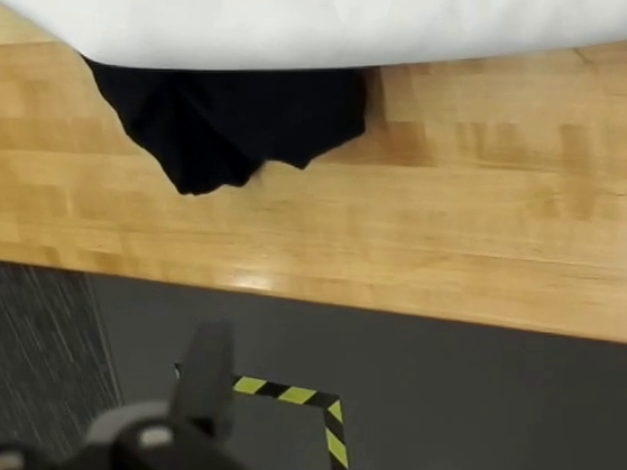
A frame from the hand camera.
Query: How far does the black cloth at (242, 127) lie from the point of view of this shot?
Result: 45.4 cm.
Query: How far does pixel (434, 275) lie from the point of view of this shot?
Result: 49.0 cm.
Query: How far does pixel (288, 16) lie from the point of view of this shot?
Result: 38.8 cm.
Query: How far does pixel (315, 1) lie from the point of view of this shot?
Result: 38.3 cm.
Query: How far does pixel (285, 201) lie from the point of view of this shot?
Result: 51.8 cm.
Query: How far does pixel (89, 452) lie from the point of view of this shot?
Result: 11.6 cm.
